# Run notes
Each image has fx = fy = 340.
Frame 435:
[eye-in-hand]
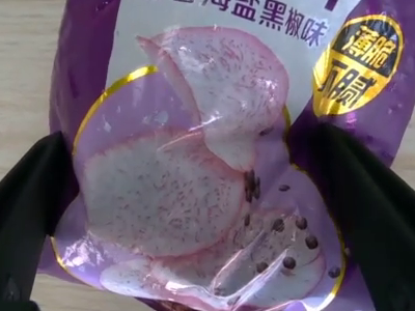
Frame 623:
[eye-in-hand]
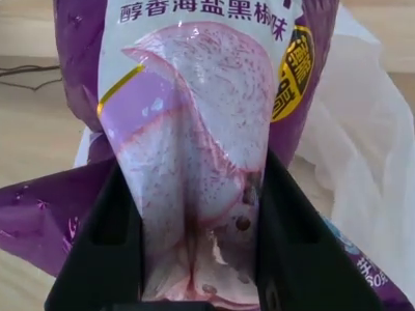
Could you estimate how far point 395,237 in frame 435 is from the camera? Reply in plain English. Estimated at 0.086 meters.
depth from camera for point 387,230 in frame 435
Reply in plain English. Close to 0.089 meters.
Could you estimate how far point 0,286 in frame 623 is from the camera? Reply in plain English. Depth: 0.300 meters.
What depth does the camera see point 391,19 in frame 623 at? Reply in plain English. It's about 0.411 meters away.
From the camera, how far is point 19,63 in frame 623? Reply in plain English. 0.677 meters from the camera.
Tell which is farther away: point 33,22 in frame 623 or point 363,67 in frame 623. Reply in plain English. Point 33,22 in frame 623 is further away.
